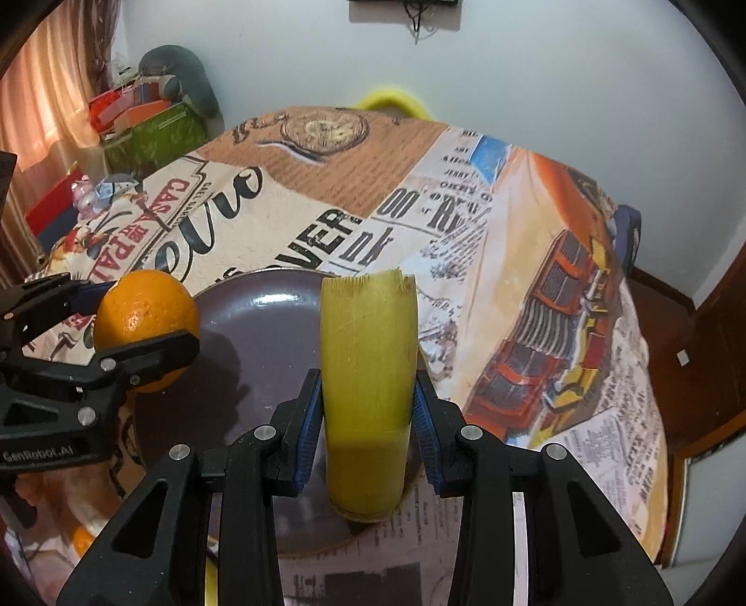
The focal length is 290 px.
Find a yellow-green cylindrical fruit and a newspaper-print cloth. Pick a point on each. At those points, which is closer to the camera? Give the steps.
Yellow-green cylindrical fruit: at (369, 314), depth ≈ 9.3 cm
Newspaper-print cloth: at (529, 329), depth ≈ 20.2 cm
Comparison: 9.3 < 20.2
Closer: yellow-green cylindrical fruit
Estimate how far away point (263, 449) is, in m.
0.07
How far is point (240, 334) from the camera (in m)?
0.19
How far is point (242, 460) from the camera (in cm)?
6.3
